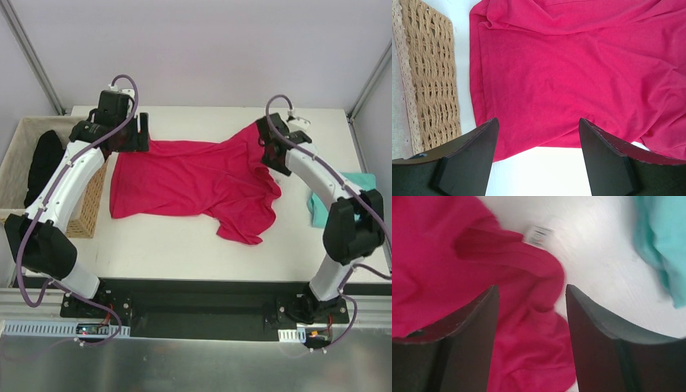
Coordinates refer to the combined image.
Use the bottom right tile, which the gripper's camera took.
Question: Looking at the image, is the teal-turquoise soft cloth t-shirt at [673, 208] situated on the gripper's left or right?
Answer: right

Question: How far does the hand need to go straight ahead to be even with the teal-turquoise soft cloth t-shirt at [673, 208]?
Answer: 3.7 inches

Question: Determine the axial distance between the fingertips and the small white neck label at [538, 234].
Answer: 4.4 inches

